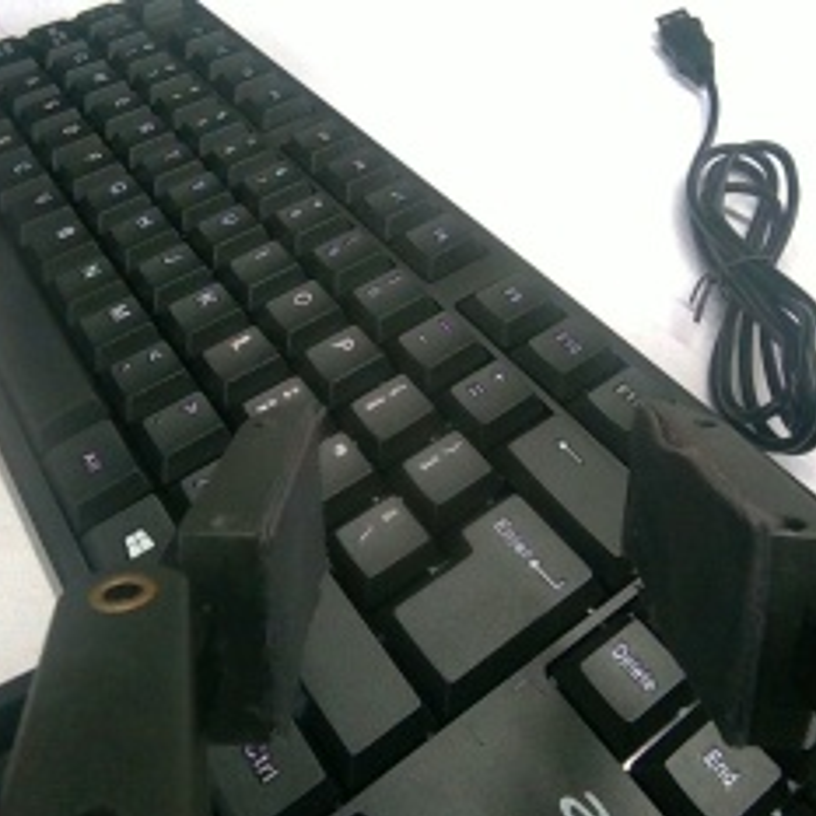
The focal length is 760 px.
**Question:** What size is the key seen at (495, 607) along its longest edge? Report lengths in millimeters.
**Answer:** ~35 mm

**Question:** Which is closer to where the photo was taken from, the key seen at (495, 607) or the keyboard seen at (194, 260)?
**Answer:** The key

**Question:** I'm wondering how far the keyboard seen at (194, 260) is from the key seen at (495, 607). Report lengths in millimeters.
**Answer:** ~117 mm

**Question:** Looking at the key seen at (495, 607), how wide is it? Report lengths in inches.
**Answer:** ~0.8 in

